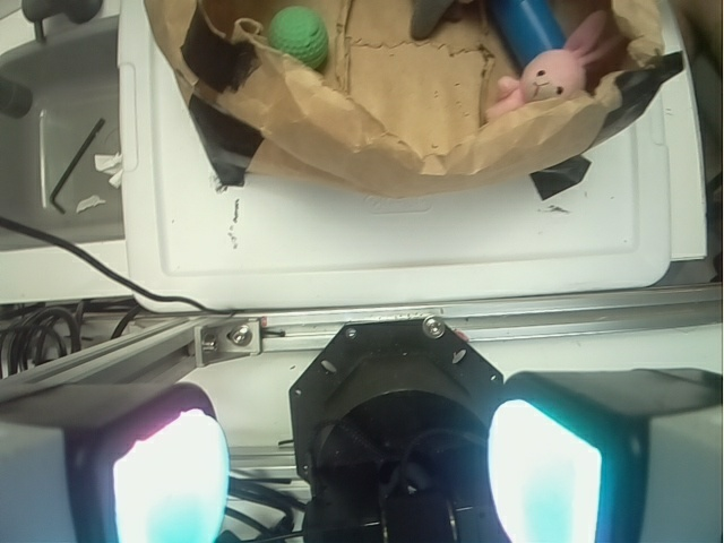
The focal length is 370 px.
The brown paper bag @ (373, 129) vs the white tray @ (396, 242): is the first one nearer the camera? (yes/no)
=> yes
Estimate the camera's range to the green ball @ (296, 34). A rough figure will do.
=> 24 cm
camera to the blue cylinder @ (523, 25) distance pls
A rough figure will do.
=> 24 cm
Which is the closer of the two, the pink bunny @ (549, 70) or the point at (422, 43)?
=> the pink bunny @ (549, 70)
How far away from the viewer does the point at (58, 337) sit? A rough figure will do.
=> 30 cm
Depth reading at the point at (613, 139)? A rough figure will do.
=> 27 cm
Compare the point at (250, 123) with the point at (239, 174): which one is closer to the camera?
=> the point at (250, 123)
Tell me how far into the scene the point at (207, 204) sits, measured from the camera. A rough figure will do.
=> 28 cm
